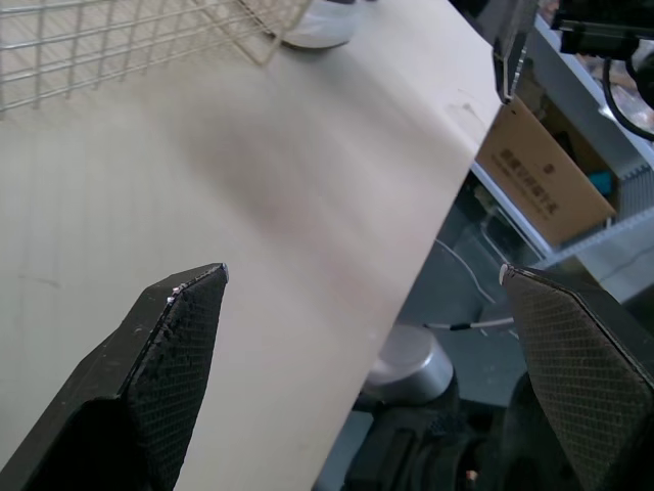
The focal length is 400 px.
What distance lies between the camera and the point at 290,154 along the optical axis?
26.8 cm

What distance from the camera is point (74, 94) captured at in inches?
7.81

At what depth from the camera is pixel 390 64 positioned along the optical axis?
0.42 metres

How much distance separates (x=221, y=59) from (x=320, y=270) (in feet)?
0.52

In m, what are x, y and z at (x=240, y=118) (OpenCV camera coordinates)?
(-0.055, -0.080, 0.257)

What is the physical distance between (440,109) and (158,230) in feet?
1.16

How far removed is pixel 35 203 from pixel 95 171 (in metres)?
0.03

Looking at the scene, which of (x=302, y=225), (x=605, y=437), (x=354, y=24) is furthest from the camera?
(x=354, y=24)

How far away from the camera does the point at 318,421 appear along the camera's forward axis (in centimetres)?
19.2

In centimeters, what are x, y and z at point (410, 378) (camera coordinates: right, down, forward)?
(7.9, 12.9, 38.5)

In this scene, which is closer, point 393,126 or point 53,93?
point 53,93

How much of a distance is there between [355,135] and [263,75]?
84 millimetres

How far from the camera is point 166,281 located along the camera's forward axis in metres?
0.08

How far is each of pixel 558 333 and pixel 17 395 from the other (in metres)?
0.16

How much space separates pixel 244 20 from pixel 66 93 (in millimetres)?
144

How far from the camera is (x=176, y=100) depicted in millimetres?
233

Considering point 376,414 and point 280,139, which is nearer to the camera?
point 280,139

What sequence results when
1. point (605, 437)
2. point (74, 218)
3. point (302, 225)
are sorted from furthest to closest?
point (302, 225)
point (74, 218)
point (605, 437)

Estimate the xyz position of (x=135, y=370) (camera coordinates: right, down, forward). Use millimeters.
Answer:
(-29, 19, 60)

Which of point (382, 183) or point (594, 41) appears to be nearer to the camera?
point (594, 41)

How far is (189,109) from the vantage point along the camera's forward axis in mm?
236

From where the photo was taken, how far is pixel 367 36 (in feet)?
1.37

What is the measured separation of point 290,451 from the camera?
17.8 centimetres
